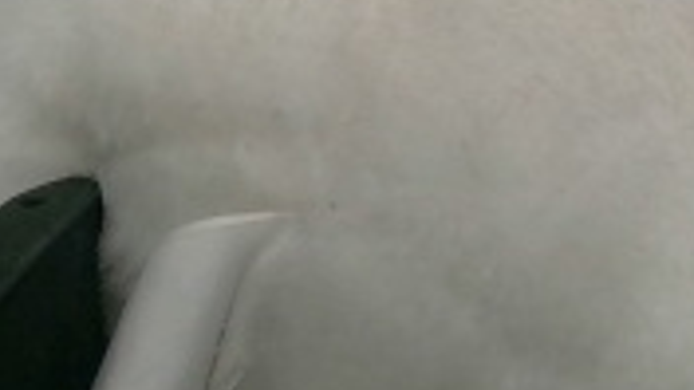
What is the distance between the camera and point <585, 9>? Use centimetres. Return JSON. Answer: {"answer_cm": 9.3}
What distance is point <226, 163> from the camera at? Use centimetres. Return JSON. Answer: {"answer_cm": 9.2}
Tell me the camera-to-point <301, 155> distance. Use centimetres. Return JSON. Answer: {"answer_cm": 9.0}
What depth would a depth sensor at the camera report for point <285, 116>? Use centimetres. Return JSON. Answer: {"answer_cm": 9.1}
